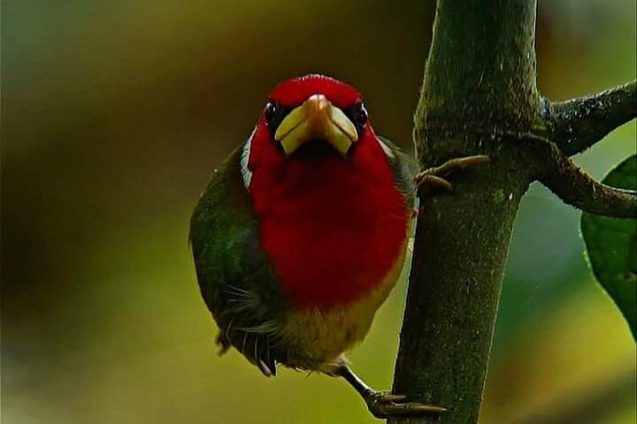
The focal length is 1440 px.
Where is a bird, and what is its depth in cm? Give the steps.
Position in the image: (306, 236)
Edge pixels: (301, 368), (317, 74)
Apparent size = √((317 − 301)² + (368 − 74)²) = 294 px
Real size ≈ 8.8 cm
Distance = focal length × real size / apparent size = 1440 × 8.8 / 294 = 43.1 cm
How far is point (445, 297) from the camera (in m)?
0.360
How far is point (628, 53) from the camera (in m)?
0.532
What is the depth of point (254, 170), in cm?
44.1
